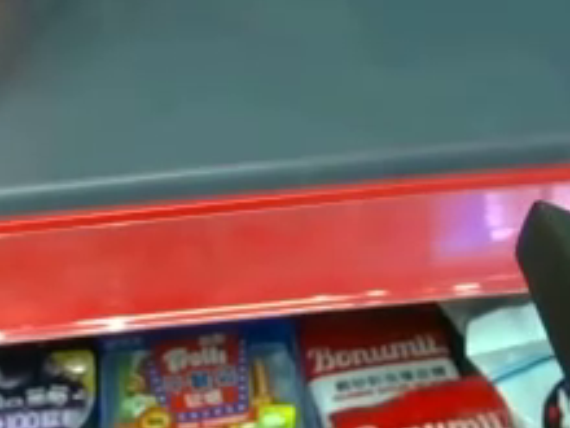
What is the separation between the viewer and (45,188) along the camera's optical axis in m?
0.247

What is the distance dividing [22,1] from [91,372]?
0.386m

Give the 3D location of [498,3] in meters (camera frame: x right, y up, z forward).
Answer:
(0.079, 0.079, 0.346)

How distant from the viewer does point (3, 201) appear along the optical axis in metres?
0.244

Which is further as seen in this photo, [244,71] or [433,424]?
[433,424]

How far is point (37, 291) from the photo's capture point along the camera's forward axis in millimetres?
246

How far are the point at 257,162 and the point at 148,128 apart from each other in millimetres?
39

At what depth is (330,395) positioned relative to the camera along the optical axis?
2.147 feet

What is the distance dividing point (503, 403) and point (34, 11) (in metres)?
0.460

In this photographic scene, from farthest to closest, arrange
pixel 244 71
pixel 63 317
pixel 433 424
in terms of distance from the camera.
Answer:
pixel 433 424, pixel 244 71, pixel 63 317

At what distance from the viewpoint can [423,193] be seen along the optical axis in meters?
0.261

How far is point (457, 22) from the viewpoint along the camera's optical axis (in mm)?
335

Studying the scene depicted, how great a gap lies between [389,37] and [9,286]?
0.168m

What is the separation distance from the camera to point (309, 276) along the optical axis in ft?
0.858

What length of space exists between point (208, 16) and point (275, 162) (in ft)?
0.319

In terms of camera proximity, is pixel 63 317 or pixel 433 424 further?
pixel 433 424

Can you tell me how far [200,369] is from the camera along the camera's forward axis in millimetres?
650

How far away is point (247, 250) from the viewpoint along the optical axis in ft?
0.838

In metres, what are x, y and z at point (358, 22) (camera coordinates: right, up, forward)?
(0.026, 0.072, 0.333)

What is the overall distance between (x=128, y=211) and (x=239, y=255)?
36mm

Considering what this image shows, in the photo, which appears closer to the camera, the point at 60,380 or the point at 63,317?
the point at 63,317

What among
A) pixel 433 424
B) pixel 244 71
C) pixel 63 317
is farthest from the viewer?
pixel 433 424

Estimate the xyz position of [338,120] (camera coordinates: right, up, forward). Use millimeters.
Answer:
(16, 30, 282)
